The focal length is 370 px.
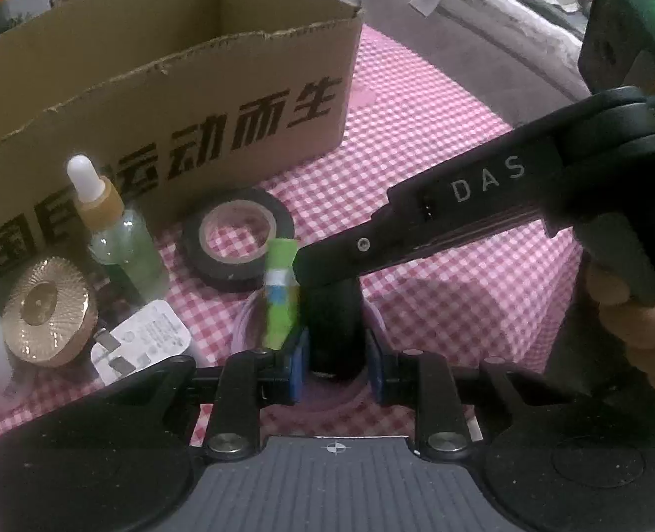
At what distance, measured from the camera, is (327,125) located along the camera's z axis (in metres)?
0.25

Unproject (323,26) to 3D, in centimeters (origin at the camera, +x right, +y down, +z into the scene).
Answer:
(-0.3, -13.1, 17.4)

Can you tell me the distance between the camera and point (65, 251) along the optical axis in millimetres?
176

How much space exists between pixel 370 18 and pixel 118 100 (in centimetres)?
77.5

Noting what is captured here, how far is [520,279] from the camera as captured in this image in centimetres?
22.6

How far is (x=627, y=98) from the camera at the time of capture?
0.07 m

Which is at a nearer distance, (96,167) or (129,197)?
(96,167)

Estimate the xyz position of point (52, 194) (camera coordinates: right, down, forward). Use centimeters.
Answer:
(-13.7, -3.3, 14.6)

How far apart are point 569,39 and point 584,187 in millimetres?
555

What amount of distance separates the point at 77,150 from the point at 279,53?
11.4 cm

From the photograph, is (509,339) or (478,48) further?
(478,48)

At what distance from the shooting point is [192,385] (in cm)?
9.4

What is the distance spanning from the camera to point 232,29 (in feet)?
1.04

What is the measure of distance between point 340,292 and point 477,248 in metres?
0.14

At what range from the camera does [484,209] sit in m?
0.09

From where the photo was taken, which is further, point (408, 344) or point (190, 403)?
point (408, 344)

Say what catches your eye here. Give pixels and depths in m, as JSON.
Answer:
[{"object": "cardboard box", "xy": [188, 85], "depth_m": 0.156}, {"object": "smooth black tube", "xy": [335, 328], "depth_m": 0.146}]

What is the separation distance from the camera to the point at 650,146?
62mm
